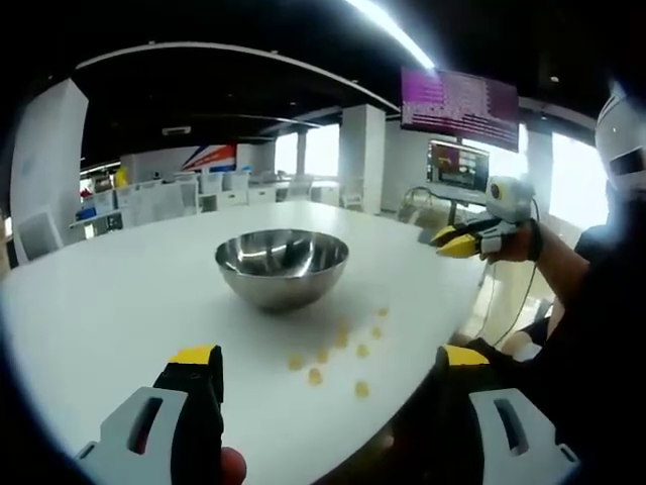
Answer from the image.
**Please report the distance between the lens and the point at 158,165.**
5.18 meters

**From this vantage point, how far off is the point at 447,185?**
0.83 meters

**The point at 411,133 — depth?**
4.41 meters

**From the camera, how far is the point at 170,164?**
5.42 meters

